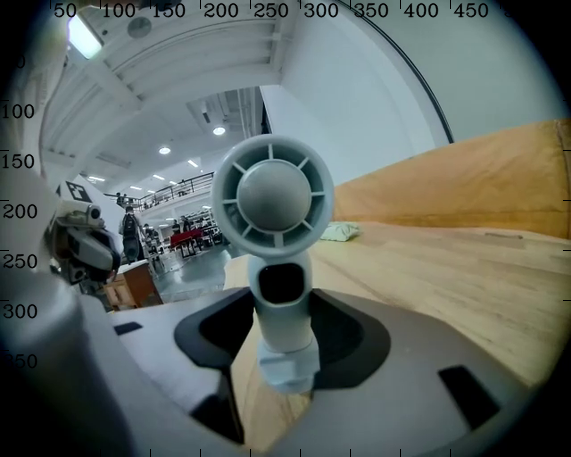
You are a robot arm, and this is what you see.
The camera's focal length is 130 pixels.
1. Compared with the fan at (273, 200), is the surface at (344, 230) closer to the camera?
Nope
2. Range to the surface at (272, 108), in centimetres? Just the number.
207.6
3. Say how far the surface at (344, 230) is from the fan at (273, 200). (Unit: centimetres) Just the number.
48.8
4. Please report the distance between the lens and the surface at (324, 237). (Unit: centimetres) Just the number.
57.9
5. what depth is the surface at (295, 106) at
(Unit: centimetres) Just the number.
125.0
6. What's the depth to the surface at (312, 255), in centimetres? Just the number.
44.8
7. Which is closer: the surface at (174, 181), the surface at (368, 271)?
surface at (368, 271)
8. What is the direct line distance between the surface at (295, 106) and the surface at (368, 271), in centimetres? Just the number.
176.2
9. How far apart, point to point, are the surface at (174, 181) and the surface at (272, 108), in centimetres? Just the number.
637.0
